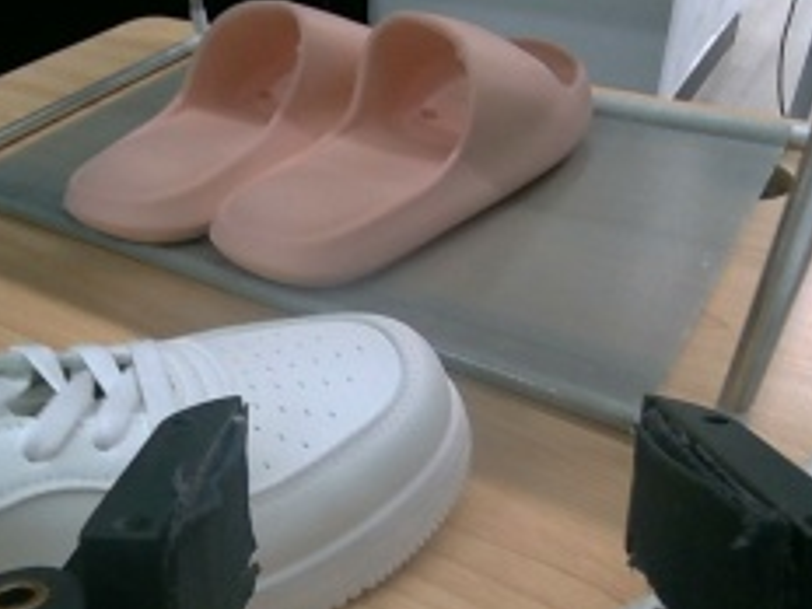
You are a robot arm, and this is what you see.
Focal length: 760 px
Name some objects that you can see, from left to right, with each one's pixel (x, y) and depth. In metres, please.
- pink slide sandal: [271, 78]; 0.444 m
- pink slide sandal: [446, 120]; 0.416 m

